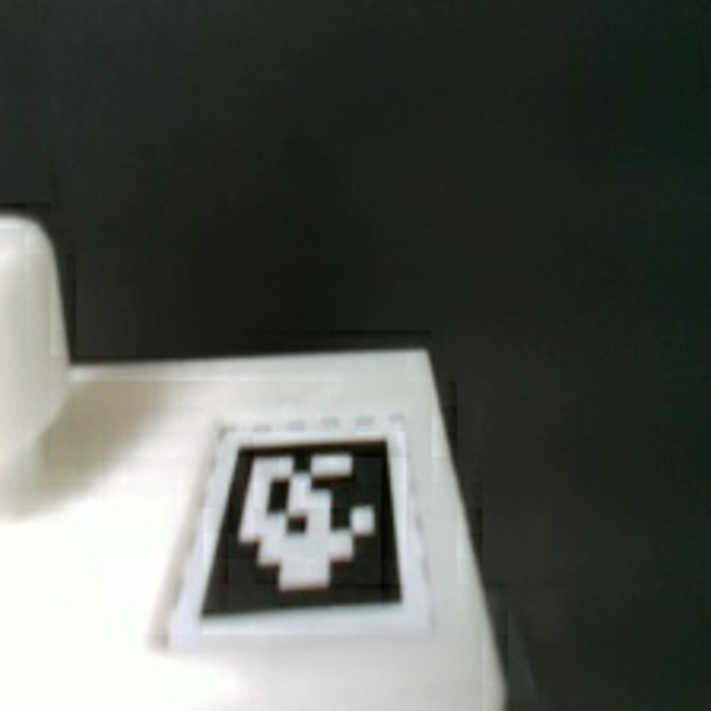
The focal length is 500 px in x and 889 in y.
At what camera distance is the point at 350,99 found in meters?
0.12

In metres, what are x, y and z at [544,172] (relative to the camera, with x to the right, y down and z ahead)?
(0.047, -0.025, 0.128)

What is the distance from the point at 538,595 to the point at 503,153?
7.8 centimetres

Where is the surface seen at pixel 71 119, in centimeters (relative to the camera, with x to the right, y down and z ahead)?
(-7.1, -3.2, 12.3)

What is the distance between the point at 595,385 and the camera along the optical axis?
0.14 m

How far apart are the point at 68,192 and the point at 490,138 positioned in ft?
0.35

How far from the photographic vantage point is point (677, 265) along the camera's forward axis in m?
0.13

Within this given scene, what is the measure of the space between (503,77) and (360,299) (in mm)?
47

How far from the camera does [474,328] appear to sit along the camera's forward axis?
13.7 centimetres

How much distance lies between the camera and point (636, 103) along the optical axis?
125 mm

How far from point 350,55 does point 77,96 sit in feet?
0.22

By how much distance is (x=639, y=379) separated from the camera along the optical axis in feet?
0.46

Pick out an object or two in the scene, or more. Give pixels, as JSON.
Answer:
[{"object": "blurred tag", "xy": [306, 528]}]

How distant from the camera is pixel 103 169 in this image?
12.6 cm

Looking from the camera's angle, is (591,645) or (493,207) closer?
(493,207)

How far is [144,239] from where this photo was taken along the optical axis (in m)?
0.13

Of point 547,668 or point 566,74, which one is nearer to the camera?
point 566,74
